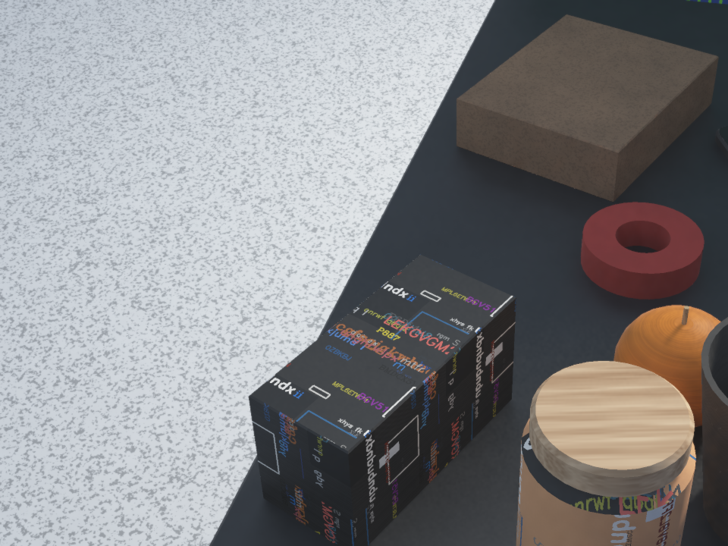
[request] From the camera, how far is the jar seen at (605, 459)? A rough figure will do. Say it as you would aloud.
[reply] four hundred forty-four millimetres
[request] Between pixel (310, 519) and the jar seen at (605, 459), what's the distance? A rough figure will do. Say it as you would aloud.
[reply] one hundred seventy-one millimetres
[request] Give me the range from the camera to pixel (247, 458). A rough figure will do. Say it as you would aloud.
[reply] one thousand five hundred eight millimetres
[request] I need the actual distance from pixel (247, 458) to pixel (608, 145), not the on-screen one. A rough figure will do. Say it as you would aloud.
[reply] eight hundred eighty-one millimetres
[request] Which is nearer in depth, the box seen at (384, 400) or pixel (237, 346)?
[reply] the box seen at (384, 400)
